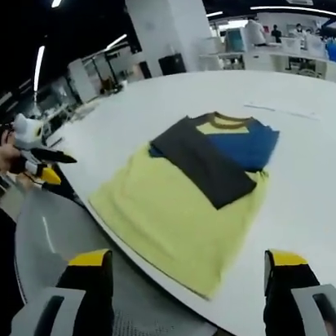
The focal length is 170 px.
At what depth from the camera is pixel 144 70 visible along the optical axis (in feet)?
10.918

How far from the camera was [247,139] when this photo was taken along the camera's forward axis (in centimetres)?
38.4

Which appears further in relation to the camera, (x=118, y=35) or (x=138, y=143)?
(x=118, y=35)

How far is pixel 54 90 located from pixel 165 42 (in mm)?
4407

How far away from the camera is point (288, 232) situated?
7.73 inches

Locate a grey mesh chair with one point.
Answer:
(60, 233)

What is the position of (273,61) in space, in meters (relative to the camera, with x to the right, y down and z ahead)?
(1.405, -1.526, 1.736)

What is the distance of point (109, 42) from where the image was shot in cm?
460.8

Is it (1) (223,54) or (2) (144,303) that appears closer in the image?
(2) (144,303)

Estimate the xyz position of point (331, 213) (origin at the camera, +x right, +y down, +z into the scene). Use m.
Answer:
(0.263, 0.071, 0.178)

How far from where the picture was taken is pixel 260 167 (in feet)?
0.979

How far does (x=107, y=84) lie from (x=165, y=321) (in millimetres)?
6834

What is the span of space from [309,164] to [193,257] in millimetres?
293

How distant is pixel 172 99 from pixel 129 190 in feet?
1.851

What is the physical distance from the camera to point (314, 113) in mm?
387

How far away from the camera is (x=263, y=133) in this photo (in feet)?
1.248

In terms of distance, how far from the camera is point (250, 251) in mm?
202

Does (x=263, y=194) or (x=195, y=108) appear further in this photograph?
(x=195, y=108)
